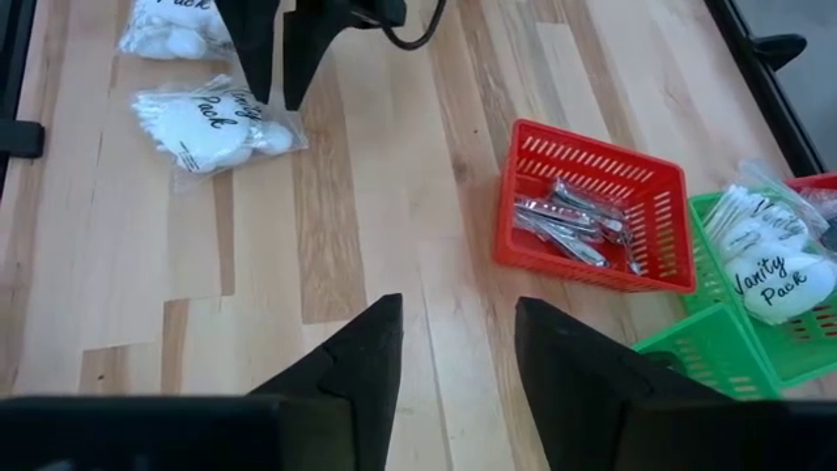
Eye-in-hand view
Input: Report the distance the green basket at pixel (708,339) lies ahead of the fingertips along the gripper's heading. (Unit: millimeters) A rough figure will do. Digits only.
Output: 180
Input: Robot self-check: advance 100 mm in gripper direction; still short of the red basket at pixel (623,175)?
Output: yes
Input: Homework: in the wrist camera image, how far above or below the gripper axis is the green basket at pixel (708,339), in millimeters? A rough figure will do. Digits only. Use signs: + is down.
Output: 131
Input: Is the red basket at pixel (623,175) further left than the gripper is?
Output: no
Input: side-to-side offset of the green basket at pixel (708,339) from fingertips
(Unit: millimeters) A rough figure will do. Digits only. Count right as positive.
Output: 211
